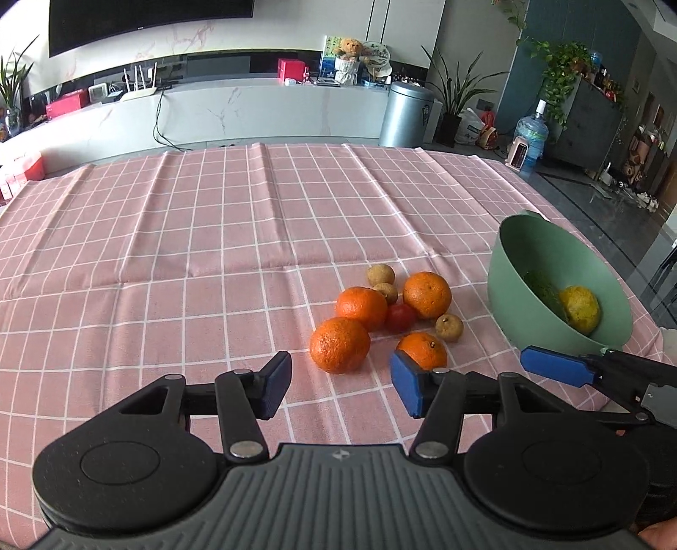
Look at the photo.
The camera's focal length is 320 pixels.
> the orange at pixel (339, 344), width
Just about 4.3 cm.
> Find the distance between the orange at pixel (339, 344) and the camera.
22.3 cm.
